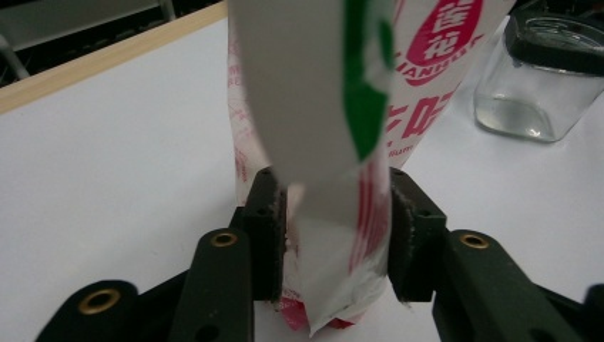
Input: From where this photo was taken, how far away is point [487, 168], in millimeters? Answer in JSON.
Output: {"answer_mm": 242}
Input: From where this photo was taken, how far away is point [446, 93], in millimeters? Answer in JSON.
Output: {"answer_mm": 105}
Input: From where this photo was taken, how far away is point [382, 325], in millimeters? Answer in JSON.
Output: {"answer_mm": 159}
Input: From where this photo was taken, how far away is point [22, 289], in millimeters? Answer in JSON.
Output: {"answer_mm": 166}
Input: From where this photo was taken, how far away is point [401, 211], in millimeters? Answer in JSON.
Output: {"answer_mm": 80}
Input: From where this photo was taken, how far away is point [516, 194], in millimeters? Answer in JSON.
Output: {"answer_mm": 224}
